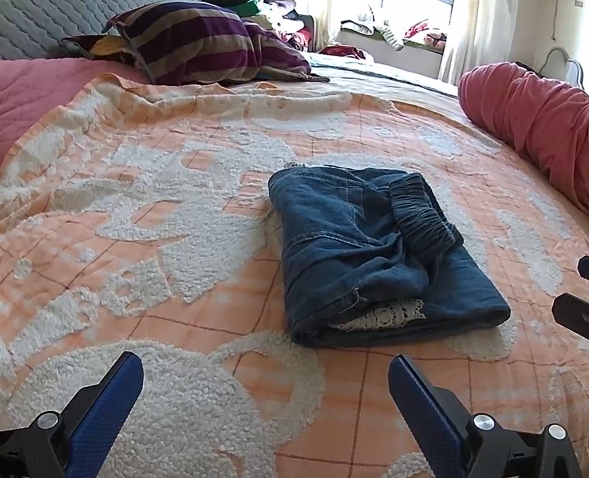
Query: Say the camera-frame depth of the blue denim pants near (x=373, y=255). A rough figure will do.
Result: Around 0.19 m.
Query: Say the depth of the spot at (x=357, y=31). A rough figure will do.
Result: Around 2.28 m.
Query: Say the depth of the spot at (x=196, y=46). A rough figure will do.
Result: Around 0.59 m.
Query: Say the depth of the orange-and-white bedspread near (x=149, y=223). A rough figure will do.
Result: Around 0.28 m.
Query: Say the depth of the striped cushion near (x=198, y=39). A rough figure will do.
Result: Around 0.59 m.
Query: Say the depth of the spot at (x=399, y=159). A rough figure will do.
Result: Around 0.47 m.
